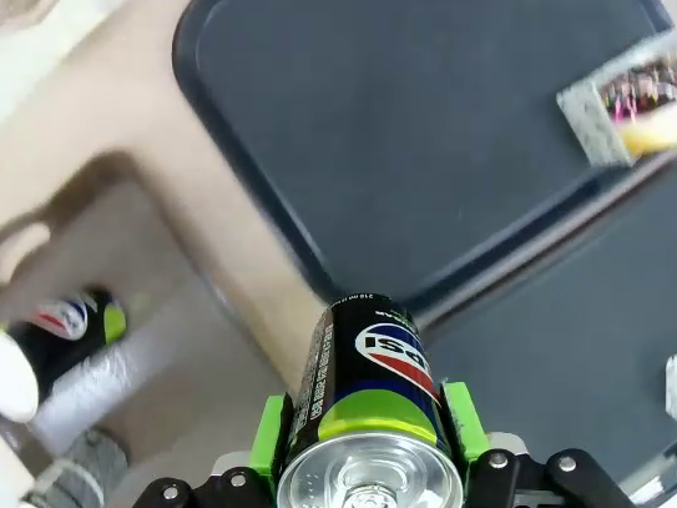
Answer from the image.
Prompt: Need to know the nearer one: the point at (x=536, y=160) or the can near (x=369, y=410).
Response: can near (x=369, y=410)

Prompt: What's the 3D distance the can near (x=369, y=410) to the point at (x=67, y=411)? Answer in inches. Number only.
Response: 13.7

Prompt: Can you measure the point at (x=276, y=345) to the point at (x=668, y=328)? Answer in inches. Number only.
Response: 12.6

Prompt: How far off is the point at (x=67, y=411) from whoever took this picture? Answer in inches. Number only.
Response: 12.9

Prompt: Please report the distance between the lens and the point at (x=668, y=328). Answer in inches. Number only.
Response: 11.9

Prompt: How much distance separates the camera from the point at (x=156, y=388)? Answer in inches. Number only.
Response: 12.6

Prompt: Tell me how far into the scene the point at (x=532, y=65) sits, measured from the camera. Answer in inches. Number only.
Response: 10.7

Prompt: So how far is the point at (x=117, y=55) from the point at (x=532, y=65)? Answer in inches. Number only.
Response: 11.4

